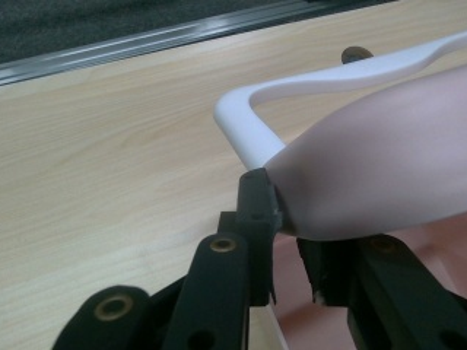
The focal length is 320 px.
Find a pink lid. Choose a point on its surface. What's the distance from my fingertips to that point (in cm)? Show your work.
Where the fingertips would meet: pixel (279, 196), depth ≈ 11.4 cm
Pink lid: pixel (418, 159), depth ≈ 6.1 cm
Ahead = object depth - fingertip depth = 6.1 - 11.4 = -5.3 cm
Right of the fingertips ≈ 2.3 cm
Down from the fingertips ≈ -1.0 cm
Total distance = √(ahead² + right² + down²) = √((-5.3)² + 2.3² + (-1.0)²) = 5.9 cm
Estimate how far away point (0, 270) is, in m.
0.290
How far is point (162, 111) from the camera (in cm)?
36.5
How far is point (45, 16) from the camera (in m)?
1.128
